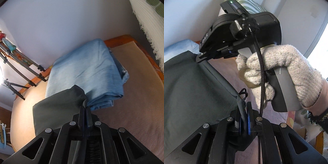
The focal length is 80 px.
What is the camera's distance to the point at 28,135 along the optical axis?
8.93 inches

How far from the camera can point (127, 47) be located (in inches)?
8.65

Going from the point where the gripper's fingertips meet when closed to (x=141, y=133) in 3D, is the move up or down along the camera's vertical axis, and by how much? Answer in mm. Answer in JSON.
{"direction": "down", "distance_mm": 53}

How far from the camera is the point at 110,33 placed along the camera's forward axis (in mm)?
269

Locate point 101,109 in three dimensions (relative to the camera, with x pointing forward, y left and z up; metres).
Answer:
(0.161, -0.044, -0.060)

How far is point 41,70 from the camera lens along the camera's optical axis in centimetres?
41.2

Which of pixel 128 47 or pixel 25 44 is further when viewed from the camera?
pixel 25 44

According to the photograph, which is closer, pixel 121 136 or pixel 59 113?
pixel 121 136

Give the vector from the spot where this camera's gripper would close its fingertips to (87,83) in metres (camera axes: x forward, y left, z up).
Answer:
(0.033, -0.008, 0.042)

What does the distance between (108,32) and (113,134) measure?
34.2 centimetres

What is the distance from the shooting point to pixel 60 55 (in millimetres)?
359

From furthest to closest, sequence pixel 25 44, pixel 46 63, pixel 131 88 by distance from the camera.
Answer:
1. pixel 46 63
2. pixel 25 44
3. pixel 131 88

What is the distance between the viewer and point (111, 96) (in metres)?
0.118

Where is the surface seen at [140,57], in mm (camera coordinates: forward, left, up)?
(174, -176, 78)

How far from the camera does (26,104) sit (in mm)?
366

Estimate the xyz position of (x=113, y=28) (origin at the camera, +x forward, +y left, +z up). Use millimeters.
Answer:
(247, -128, 225)

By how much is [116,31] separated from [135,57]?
16.1 centimetres

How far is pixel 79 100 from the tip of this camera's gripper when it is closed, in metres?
0.016

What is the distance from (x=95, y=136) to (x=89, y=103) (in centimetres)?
7.5

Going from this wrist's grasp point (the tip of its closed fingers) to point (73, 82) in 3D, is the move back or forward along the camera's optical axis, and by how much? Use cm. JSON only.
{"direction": "forward", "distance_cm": 6.7}

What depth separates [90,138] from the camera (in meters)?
0.059

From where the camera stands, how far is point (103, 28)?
250 millimetres

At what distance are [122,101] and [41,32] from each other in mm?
381

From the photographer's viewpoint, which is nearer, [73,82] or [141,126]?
[141,126]

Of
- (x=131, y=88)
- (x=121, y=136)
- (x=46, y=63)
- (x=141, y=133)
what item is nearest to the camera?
(x=121, y=136)

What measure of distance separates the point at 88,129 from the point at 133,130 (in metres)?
0.110

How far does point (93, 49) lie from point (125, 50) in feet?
0.364
